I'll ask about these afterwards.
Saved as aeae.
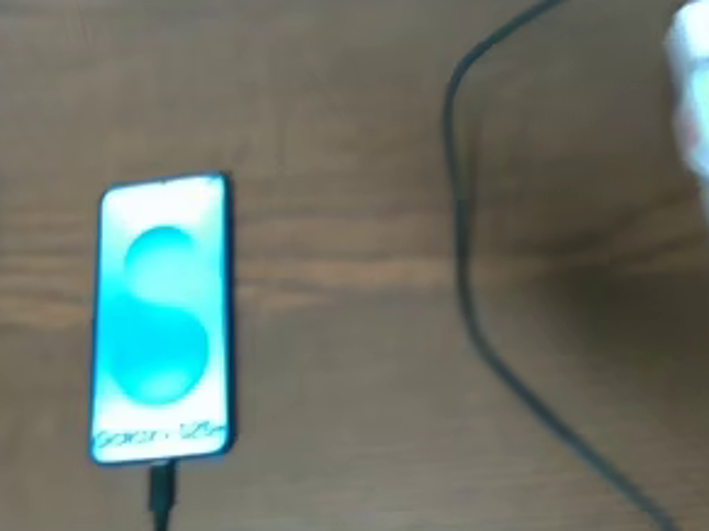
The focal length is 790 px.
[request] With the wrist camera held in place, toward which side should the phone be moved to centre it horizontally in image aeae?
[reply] Right
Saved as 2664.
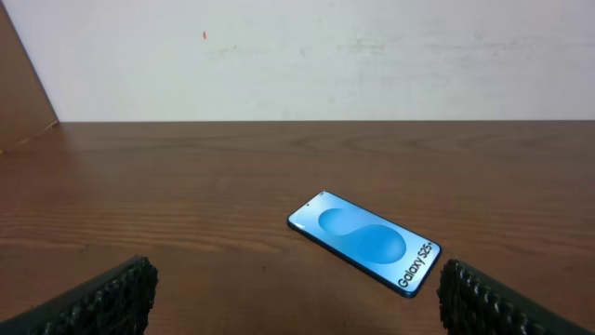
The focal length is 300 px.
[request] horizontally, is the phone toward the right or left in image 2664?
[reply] Right
